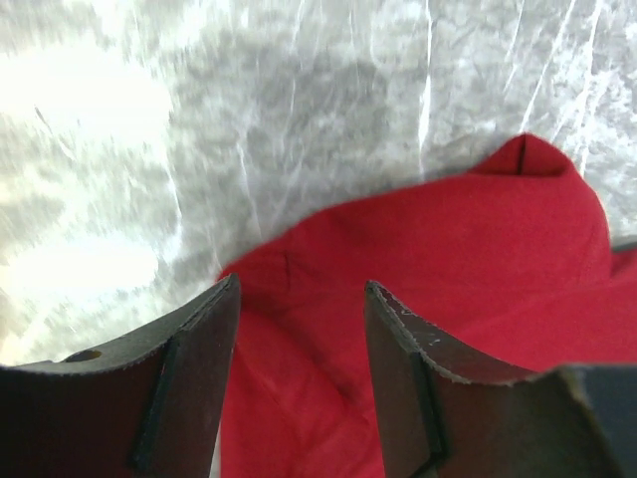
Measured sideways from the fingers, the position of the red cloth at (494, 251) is 9.6 cm to the right.
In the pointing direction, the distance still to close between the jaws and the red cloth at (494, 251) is 4.2 cm.
